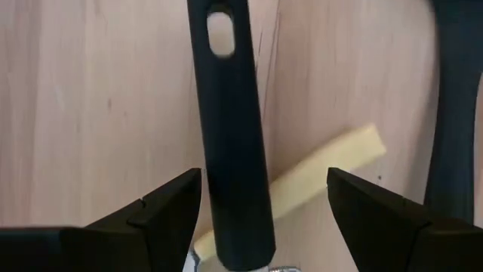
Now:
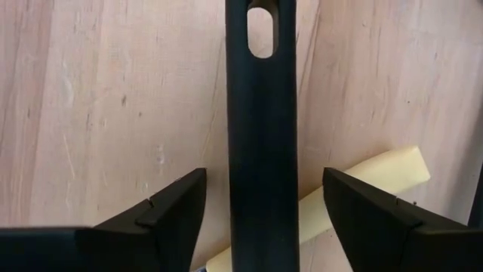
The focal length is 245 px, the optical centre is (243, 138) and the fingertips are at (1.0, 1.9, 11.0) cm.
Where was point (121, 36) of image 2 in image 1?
[102, 47]
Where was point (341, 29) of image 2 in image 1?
[299, 26]
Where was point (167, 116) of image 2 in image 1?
[150, 113]
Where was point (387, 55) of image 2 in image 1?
[343, 47]
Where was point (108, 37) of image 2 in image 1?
[91, 49]
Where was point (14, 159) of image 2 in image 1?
[13, 162]
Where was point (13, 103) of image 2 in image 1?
[10, 113]
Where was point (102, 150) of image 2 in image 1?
[94, 149]
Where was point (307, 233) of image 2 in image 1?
[281, 208]
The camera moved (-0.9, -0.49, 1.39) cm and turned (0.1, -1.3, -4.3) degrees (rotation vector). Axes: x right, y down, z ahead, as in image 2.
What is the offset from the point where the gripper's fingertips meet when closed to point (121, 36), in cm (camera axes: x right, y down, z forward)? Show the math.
Match in image 1: (102, 47)
Lens distortion: small
Without the rotation = (102, 47) rotated by (-0.1, 1.3, 4.3) degrees = (116, 39)
Shift in x = 116 - 121 = -5 px, too small to triangulate
Estimated depth ~ 10.3 cm
Right of the camera = (x - centre x) * depth / focal length = (121 - 243) * 10.3 / 245 = -5.1 cm
Down from the camera = (y - centre y) * depth / focal length = (36 - 138) * 10.3 / 245 = -4.3 cm
From the fingertips = (right, down, depth) - fingertips = (-5.1, -4.3, 10.3) - (1.0, 1.9, 11.0) = (-6.1, -6.2, -0.7) cm
Between the fingers? no
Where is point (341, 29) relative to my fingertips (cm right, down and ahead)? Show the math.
Match in image 1: (299, 26)
Lens distortion: small
Without the rotation = (299, 26) rotated by (-0.1, 1.3, 4.3) degrees = (313, 31)
Shift in x = 313 - 341 = -28 px
Pixels from centre = 313 - 243 = 70 px
Depth = (focal length * move right - pixels from centre * move ahead) / shift = (245 * (-0.9) - 70 * 1.39) / (-28) = (-220.5 - 97.3) / (-28) = -317.8 / (-28) = 11.3 cm
Right of the camera = (x - centre x) * depth / focal length = (341 - 243) * 11.3 / 245 = 4.5 cm
Down from the camera = (y - centre y) * depth / focal length = (29 - 138) * 11.3 / 245 = -5.0 cm
From the fingertips = (right, down, depth) - fingertips = (4.5, -5.0, 11.3) - (1.0, 1.9, 11.0) = (3.5, -6.9, 0.3) cm
Between the fingers? no
